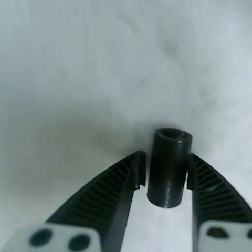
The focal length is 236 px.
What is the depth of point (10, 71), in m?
0.108
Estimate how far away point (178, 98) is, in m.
0.112
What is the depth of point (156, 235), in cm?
13.2
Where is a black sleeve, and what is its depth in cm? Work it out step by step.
Pixel: (168, 167)
Opposite edges: (164, 207), (174, 128)
Span in pixels = sqrt((174 - 164)^2 + (207 - 128)^2) = 80 px
True span: about 4.1 cm
Distance = focal length * true span / span in pixels = 236 * 4.1 / 80 = 12.1 cm
